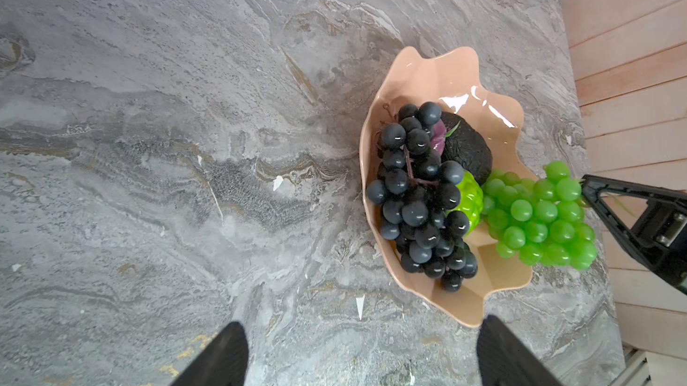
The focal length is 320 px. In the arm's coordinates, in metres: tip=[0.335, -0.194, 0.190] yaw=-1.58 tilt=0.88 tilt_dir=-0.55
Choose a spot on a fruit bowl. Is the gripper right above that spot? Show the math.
Fruit bowl: at (444, 80)
Spot straight below the gripper: (233, 281)
Offset right in the image ≈ 0.193 m
Offset up in the image ≈ 0.188 m
Image right, in the arm's axes = (cos(yaw), sin(yaw)) = (cos(-1.58), sin(-1.58)) = (-0.009, -1.000)
Image up, in the arm's axes = (-sin(yaw), cos(yaw)) = (1.000, -0.009)
Move = offset right * image right + offset up * image up = 0.193 * (-0.009, -1.000) + 0.188 * (1.000, -0.009) = (0.186, -0.195) m
Goal = tip + move = (0.335, -0.194) + (0.186, -0.195) = (0.521, -0.389) m
Distance to move = sqrt(0.186^2 + (-0.195)^2) = 0.269 m
Lined up (within 0.02 m)? 0.269 >= 0.02, so no
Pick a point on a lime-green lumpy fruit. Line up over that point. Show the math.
Lime-green lumpy fruit: at (472, 193)
Spot straight below the gripper: (233, 281)
Offset right in the image ≈ 0.183 m
Offset up in the image ≈ 0.067 m
Image right, in the arm's axes = (cos(yaw), sin(yaw)) = (cos(-1.58), sin(-1.58)) = (-0.009, -1.000)
Image up, in the arm's axes = (-sin(yaw), cos(yaw)) = (1.000, -0.009)
Move = offset right * image right + offset up * image up = 0.183 * (-0.009, -1.000) + 0.067 * (1.000, -0.009) = (0.065, -0.184) m
Goal = tip + move = (0.335, -0.194) + (0.065, -0.184) = (0.400, -0.378) m
Distance to move = sqrt(0.065^2 + (-0.184)^2) = 0.195 m
Already lined up (within 0.02 m)? 0.195 >= 0.02, so no
